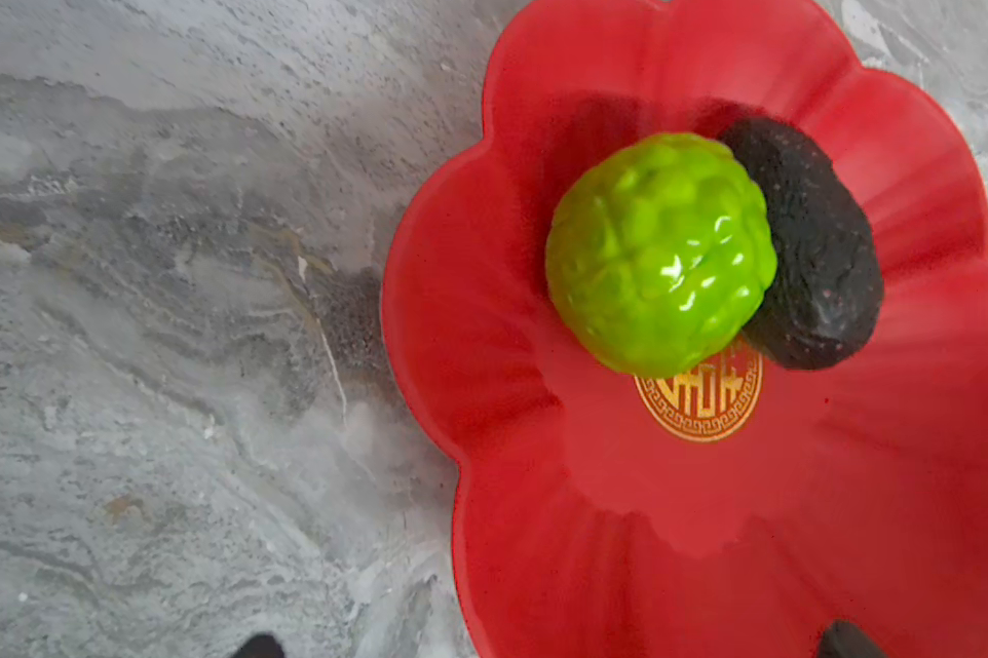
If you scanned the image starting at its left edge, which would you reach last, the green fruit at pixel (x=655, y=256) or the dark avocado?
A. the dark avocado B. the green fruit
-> A.
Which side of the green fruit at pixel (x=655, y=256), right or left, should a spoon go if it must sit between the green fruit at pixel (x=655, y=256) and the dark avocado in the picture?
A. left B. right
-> B.
